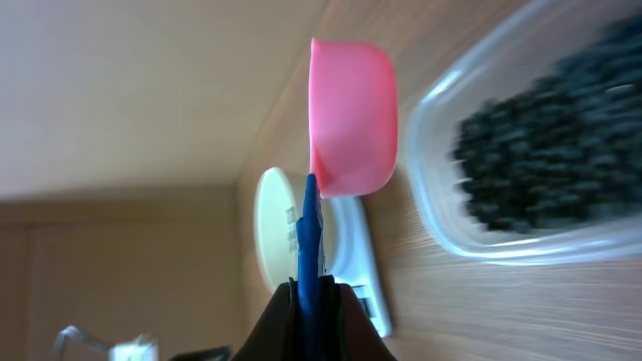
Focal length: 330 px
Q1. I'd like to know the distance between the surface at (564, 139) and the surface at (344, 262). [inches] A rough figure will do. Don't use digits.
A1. Eleven inches

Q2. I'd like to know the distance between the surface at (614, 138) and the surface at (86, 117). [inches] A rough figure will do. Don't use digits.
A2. Thirty-three inches

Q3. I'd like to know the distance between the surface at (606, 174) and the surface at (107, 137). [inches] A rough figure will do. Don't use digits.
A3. Thirty-five inches

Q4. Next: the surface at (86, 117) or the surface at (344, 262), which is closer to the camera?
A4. The surface at (344, 262)

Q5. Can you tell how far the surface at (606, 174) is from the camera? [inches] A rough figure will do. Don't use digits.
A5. Six inches

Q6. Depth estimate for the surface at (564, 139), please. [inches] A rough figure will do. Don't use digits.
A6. Seven inches

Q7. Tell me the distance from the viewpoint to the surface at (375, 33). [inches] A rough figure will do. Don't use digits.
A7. Fifteen inches

